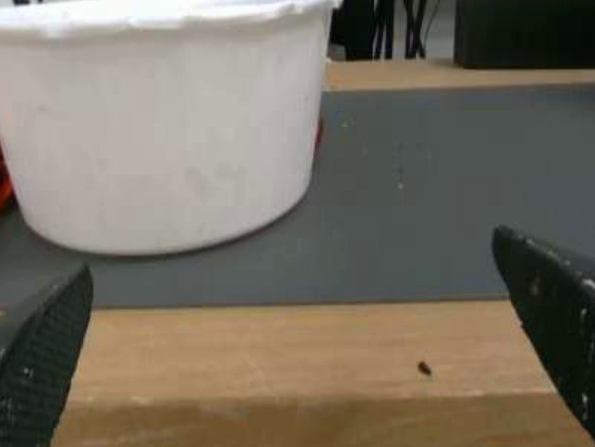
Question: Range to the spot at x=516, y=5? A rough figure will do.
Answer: 69 centimetres

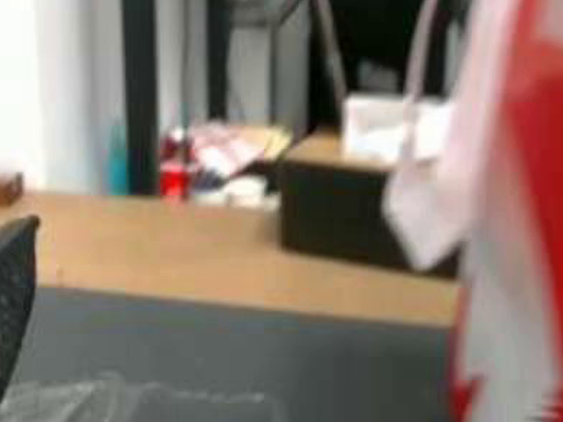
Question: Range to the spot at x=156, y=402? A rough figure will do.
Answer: 51 centimetres

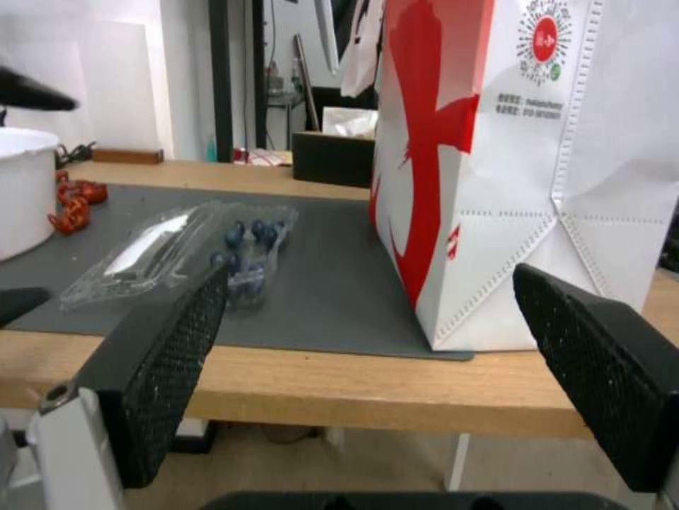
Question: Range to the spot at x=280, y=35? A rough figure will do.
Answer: 274 centimetres

